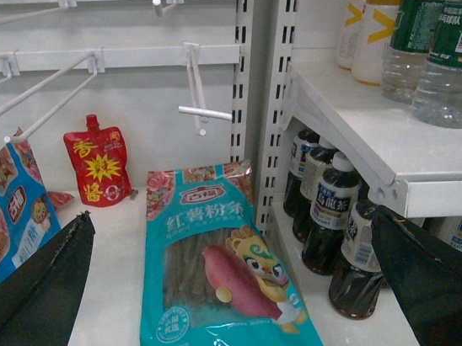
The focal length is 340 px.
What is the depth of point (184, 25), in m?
0.529
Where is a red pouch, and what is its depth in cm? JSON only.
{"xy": [97, 151], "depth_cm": 57.8}
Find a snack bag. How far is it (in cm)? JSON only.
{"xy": [217, 289], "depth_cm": 40.9}
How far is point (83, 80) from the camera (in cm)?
55.1
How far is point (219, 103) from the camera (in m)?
0.608
